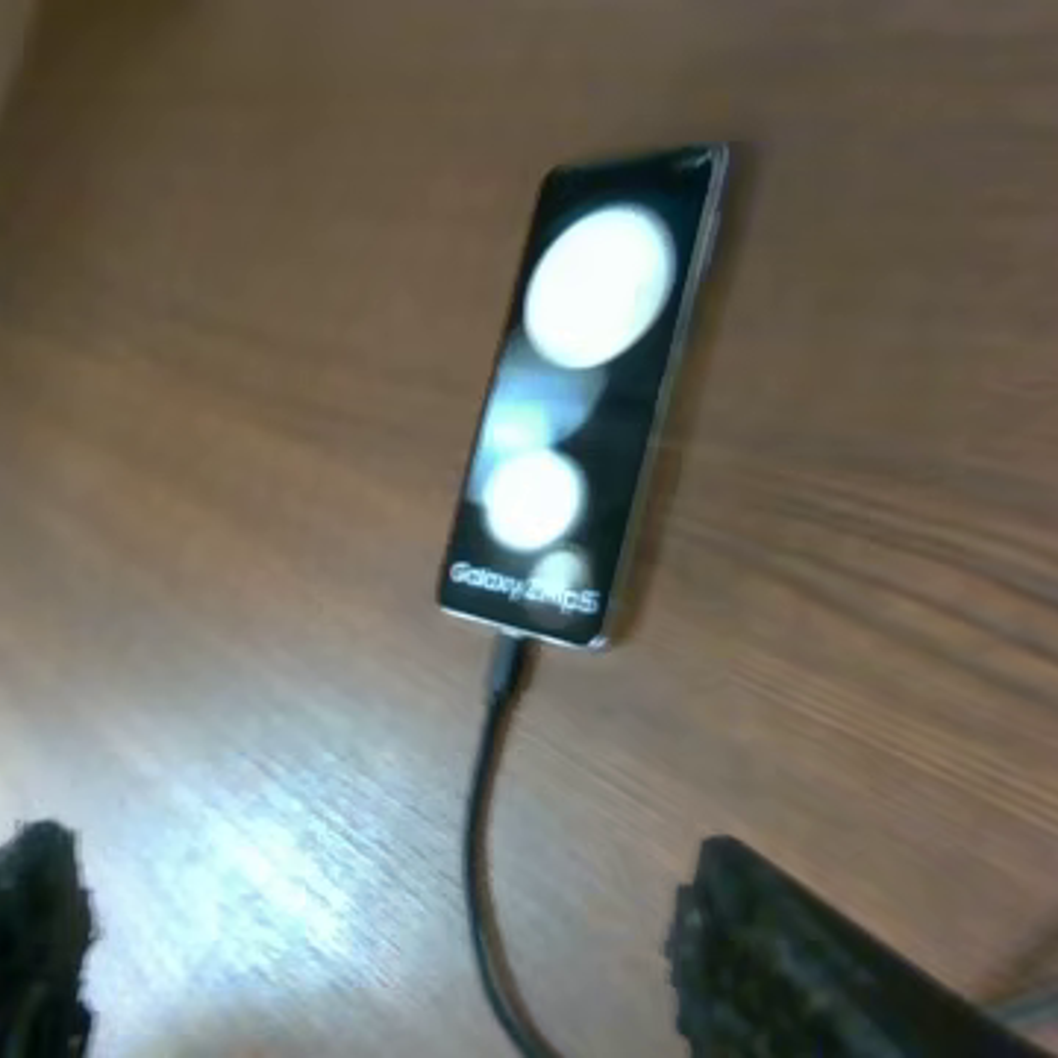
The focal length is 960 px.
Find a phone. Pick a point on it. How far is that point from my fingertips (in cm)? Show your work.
Where the fingertips would meet: at (389, 877), depth ≈ 9.5 cm
Phone: at (624, 218), depth ≈ 32.3 cm
Forward = object depth - fingertip depth = 32.3 - 9.5 = 22.8 cm
Right of the fingertips ≈ 7.9 cm
Down from the fingertips ≈ -13.9 cm
Straight-line distance = √(forward² + right² + down²) = √(22.8² + 7.9² + (-13.9)²) = 27.8 cm
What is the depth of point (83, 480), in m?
0.556
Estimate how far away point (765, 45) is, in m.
0.310
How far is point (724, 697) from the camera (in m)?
0.269
